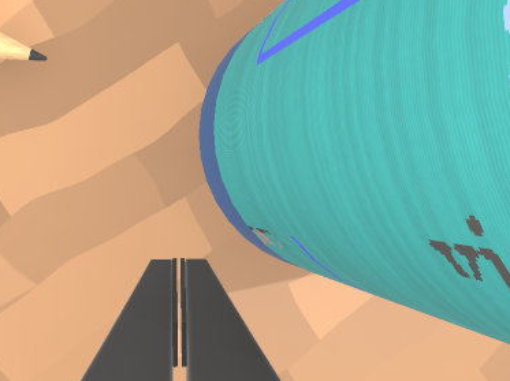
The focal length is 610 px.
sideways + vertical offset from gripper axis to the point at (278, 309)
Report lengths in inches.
0.9 to the right, 0.8 down

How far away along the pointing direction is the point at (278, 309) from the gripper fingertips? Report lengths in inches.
0.6

